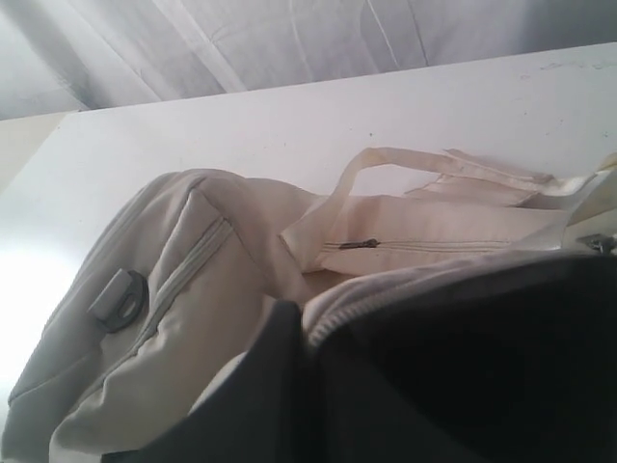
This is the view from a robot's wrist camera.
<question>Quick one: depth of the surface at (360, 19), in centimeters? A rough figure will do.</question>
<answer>roughly 72 cm</answer>
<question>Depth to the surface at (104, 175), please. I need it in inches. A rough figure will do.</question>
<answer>roughly 34 in</answer>
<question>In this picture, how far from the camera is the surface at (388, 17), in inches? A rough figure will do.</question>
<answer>roughly 27 in</answer>
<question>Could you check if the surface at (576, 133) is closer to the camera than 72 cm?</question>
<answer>yes</answer>
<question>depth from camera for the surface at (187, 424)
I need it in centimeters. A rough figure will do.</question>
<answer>roughly 7 cm</answer>
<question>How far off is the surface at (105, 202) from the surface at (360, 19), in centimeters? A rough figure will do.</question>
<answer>roughly 50 cm</answer>
